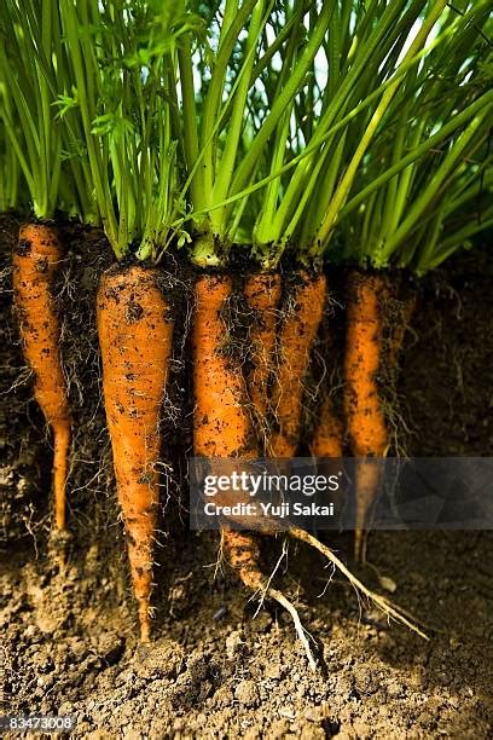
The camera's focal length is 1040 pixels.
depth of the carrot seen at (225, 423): 51.2 centimeters
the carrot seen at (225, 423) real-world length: 19.9 centimeters
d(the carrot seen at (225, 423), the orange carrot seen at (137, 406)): 4.4 centimeters
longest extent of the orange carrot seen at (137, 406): 17.8 centimeters
